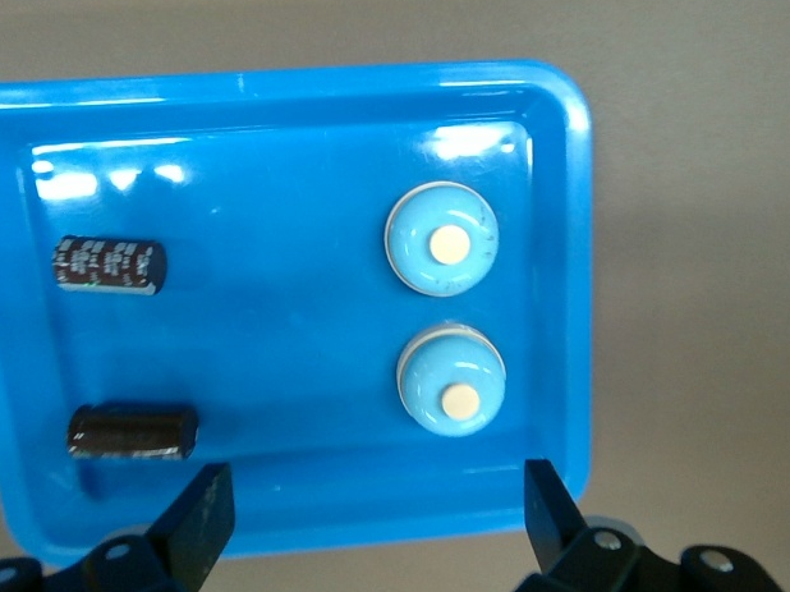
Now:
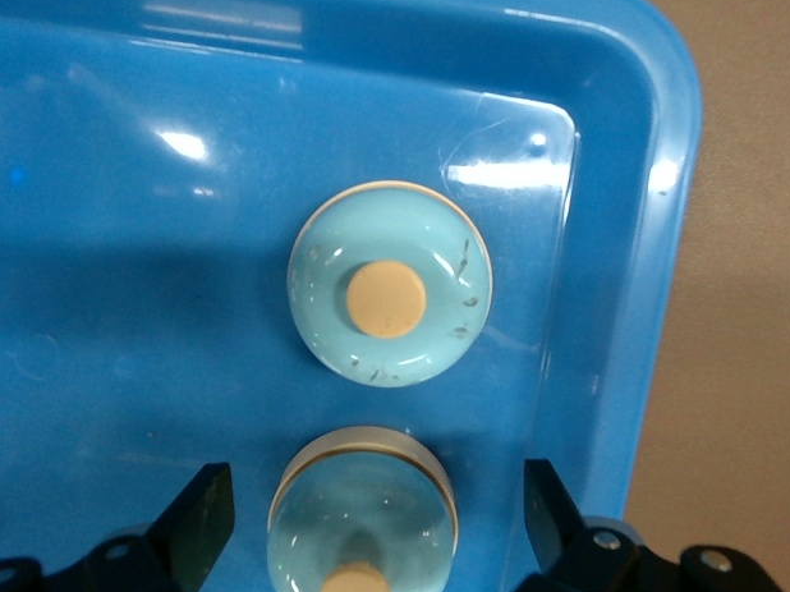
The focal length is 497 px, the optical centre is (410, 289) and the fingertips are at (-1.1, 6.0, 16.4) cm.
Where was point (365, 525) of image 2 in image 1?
[455, 371]
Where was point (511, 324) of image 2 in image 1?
[512, 247]
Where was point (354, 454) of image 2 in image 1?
[440, 339]
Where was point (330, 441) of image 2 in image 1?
[423, 335]
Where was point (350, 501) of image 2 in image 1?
[445, 360]
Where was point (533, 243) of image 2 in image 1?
[516, 200]
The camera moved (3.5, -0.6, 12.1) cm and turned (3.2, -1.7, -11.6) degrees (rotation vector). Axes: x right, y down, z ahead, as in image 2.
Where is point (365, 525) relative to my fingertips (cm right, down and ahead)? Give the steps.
In image 1: (455, 371)
Lens distortion: small
Corrected for the turn = (455, 371) rotated by (-3.2, 1.7, 11.6) degrees = (450, 409)
Parallax in y = 409 - 525 = -116 px
Pixels from centre = 409 - 289 = 120 px
Depth = (focal length * move down - pixels from centre * move ahead) / parallax = (497 * (-0.6) - 120 * 12.1) / (-116) = (-298.2 - 1452) / (-116) = -1750.2 / (-116) = 15.1 cm
Right of the camera = (x - centre x) * depth / focal length = (365 - 410) * 15.1 / 497 = -1.4 cm
Down from the camera = (y - centre y) * depth / focal length = (525 - 289) * 15.1 / 497 = 7.2 cm
From the fingertips = (right, down, depth) - fingertips = (-1.4, 7.2, 15.1) - (-1.1, 6.0, 16.4) = (-0.3, 1.2, -1.3) cm
Between the fingers? maybe
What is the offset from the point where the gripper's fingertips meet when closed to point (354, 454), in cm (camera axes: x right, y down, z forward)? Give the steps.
In image 1: (440, 339)
Lens distortion: small
Corrected for the turn = (440, 339) rotated by (-3.2, 1.7, 11.6) degrees = (441, 374)
Parallax in x = 441 - 354 = 87 px
Pixels from centre = 441 - 410 = 31 px
Depth = (focal length * move right - pixels from centre * move ahead) / parallax = (497 * 3.5 - 31 * 12.1) / 87 = (1739.5 - 375.1) / 87 = 1364.4 / 87 = 15.7 cm
Right of the camera = (x - centre x) * depth / focal length = (354 - 410) * 15.7 / 497 = -1.8 cm
Down from the camera = (y - centre y) * depth / focal length = (454 - 289) * 15.7 / 497 = 5.2 cm
From the fingertips = (right, down, depth) - fingertips = (-1.8, 5.2, 15.7) - (-1.1, 6.0, 16.4) = (-0.7, -0.8, -0.7) cm
Between the fingers? yes
